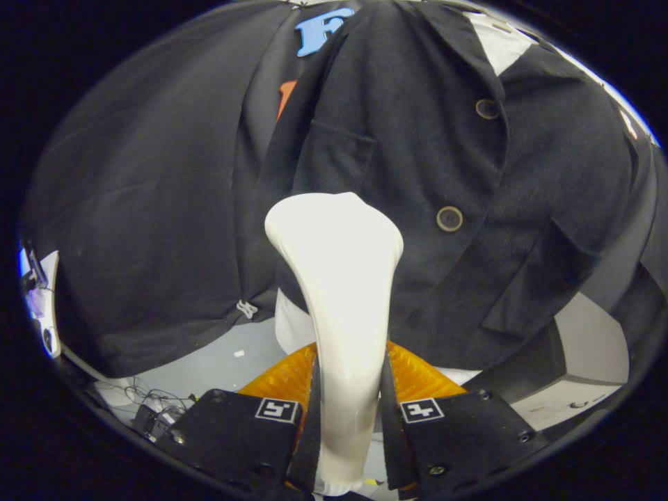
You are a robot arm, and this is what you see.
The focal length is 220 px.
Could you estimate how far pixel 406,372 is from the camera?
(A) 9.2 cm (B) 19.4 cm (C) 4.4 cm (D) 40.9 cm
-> A
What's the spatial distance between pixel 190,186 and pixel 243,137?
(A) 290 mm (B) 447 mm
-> A
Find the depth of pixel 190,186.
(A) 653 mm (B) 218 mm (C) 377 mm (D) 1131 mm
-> A
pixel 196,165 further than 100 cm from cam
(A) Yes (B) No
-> B
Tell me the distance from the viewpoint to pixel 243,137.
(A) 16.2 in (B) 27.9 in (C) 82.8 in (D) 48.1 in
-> B
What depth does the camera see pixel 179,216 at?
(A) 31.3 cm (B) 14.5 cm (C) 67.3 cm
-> C
